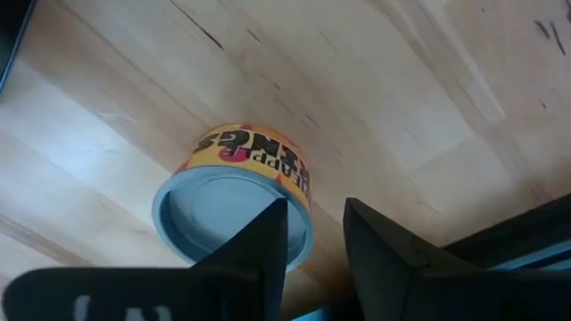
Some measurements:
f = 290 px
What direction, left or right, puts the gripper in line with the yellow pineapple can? left
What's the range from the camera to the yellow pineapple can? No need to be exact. 120 mm
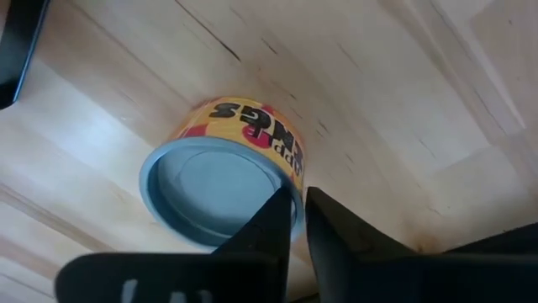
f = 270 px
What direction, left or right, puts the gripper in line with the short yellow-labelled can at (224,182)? left
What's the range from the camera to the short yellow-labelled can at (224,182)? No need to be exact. 114 mm
